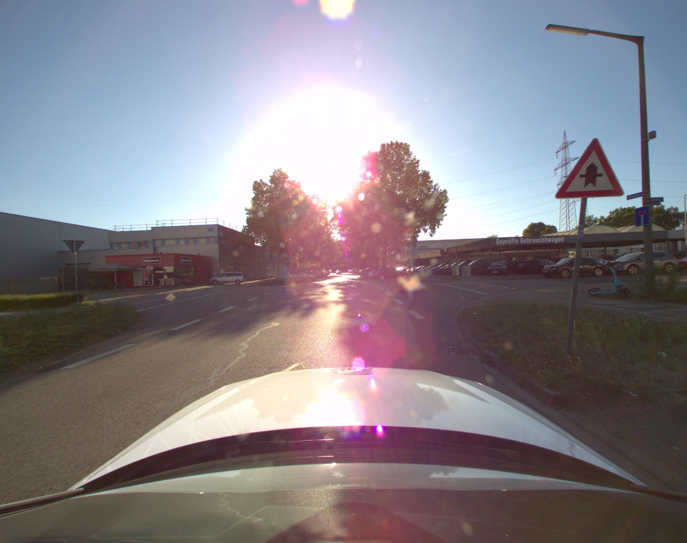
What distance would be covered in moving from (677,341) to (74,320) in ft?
43.3

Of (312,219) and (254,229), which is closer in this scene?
(254,229)

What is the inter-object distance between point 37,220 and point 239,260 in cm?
2800

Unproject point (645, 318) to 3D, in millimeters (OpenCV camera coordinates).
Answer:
(6517, 1057, 5641)

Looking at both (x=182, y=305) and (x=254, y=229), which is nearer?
(x=182, y=305)

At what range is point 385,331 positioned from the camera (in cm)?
647

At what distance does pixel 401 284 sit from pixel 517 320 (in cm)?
1516

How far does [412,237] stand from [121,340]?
41.2m

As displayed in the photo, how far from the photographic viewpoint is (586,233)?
29.0m

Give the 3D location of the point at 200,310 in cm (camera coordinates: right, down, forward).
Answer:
(-638, 174, 1110)

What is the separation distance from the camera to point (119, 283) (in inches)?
1093

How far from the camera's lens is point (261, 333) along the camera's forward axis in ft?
21.4

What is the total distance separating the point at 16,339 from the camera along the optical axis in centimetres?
527

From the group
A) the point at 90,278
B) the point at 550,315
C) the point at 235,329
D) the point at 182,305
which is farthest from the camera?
the point at 90,278

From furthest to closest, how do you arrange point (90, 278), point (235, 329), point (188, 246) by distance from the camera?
point (188, 246)
point (90, 278)
point (235, 329)

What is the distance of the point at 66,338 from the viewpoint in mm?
5928

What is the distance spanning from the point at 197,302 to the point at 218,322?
704 centimetres

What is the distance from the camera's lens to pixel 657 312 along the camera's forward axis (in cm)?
629

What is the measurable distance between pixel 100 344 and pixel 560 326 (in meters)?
10.4

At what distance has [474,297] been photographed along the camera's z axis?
12015 mm

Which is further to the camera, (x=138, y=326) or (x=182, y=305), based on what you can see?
(x=182, y=305)

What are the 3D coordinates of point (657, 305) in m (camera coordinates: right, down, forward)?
(8.48, 0.95, 7.05)

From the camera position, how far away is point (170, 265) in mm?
29736
